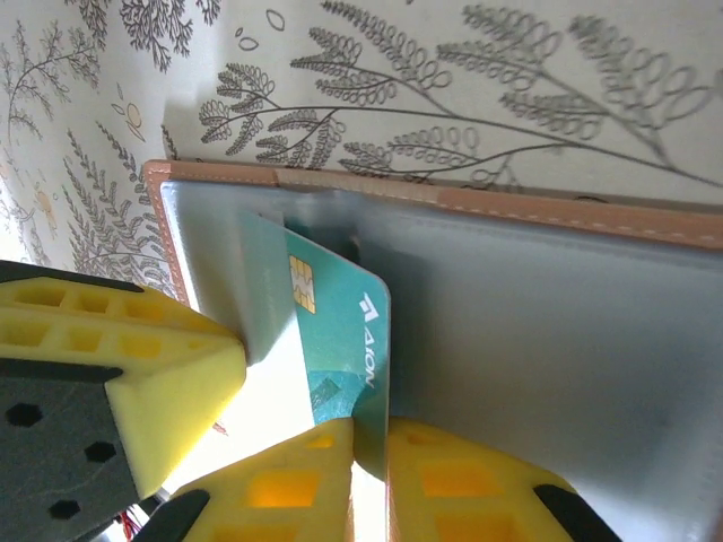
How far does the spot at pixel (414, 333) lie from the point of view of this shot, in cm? ~9.2 cm
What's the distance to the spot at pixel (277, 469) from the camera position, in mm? ~71 mm
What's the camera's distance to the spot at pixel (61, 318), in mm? ~104 mm
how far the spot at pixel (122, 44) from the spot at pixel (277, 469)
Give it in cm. ~12.5 cm
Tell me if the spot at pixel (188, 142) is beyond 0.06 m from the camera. yes
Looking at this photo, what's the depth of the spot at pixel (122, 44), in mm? ~126 mm
